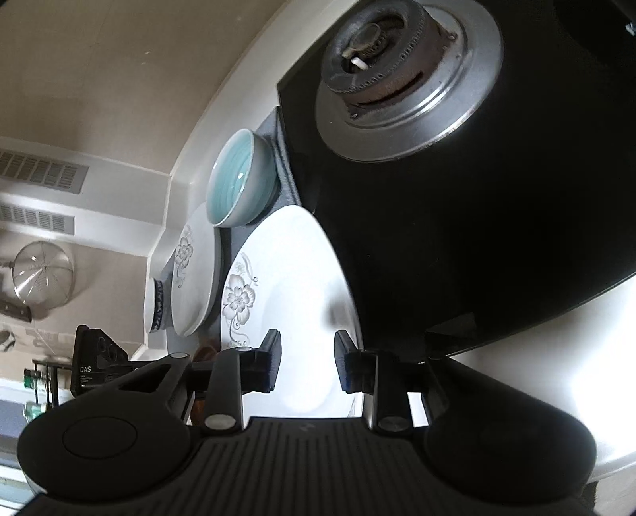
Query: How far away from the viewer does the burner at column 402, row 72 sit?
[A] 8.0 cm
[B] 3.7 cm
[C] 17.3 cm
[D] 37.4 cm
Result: C
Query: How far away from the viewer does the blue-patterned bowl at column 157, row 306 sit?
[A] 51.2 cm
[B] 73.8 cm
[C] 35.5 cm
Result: A
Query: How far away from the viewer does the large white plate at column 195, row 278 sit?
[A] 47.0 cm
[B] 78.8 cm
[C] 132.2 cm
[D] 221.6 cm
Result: A
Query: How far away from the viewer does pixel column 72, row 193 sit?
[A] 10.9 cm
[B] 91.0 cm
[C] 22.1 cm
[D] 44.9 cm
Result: D
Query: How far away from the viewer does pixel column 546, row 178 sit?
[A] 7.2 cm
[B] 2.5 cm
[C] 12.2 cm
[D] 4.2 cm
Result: C
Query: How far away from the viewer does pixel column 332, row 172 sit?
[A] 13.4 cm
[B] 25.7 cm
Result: B
